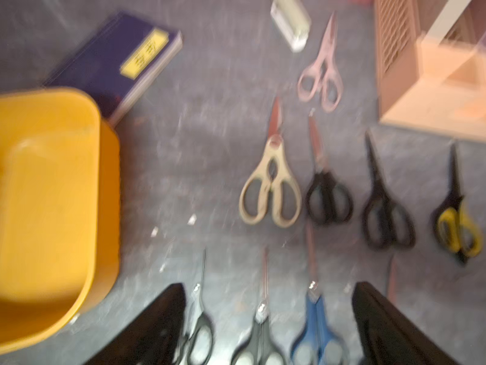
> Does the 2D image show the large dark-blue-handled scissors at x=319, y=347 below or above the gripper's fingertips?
In the 2D image, the large dark-blue-handled scissors at x=319, y=347 is below the gripper's fingertips.
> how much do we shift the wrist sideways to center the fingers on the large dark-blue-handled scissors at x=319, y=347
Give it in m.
I'd say 0.062 m right.
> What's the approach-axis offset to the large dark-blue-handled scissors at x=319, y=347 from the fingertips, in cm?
I'd say 7.3 cm.
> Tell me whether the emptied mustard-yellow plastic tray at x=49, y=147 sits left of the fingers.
Yes
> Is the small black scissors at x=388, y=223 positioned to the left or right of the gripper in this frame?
It's right for the small black scissors at x=388, y=223.
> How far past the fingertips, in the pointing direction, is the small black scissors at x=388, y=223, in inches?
I'd say 6.9 in.
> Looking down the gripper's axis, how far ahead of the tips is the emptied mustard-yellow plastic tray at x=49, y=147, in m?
Still 0.215 m.
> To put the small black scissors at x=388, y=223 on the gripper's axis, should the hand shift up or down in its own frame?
Shift down.
